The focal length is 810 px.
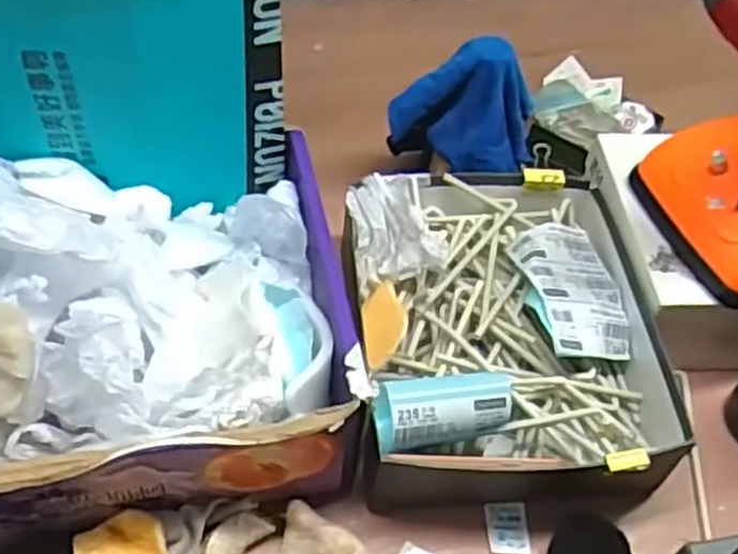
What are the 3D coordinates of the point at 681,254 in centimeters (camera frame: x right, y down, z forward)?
(28.0, -2.0, 73.0)

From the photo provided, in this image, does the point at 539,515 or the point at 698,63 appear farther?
the point at 698,63

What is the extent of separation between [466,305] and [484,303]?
0.017 metres

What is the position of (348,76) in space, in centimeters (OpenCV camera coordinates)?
(-2.8, -27.6, 112.4)

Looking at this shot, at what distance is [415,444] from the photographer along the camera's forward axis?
25.40 inches

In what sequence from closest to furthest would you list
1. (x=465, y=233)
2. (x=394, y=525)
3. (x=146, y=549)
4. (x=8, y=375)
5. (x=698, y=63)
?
(x=8, y=375) → (x=146, y=549) → (x=394, y=525) → (x=465, y=233) → (x=698, y=63)

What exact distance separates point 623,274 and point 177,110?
0.432 metres

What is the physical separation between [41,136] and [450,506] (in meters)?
0.464

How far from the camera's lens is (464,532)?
2.217 ft

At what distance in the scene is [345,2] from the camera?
3.583ft

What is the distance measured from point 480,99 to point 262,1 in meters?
0.248

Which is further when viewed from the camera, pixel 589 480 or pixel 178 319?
pixel 589 480

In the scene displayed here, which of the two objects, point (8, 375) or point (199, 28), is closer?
point (8, 375)

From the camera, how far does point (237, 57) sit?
65.9cm

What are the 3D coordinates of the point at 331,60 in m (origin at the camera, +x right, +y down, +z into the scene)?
(-0.051, -0.293, 1.103)

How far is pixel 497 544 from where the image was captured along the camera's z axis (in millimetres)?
667

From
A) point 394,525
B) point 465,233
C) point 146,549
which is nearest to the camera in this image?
point 146,549

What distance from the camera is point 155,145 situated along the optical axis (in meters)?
0.714

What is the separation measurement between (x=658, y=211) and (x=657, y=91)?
0.537m

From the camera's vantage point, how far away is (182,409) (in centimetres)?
58.4

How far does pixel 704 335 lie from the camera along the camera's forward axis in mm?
770

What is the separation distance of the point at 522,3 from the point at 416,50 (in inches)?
7.10

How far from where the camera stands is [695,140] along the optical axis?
742 millimetres
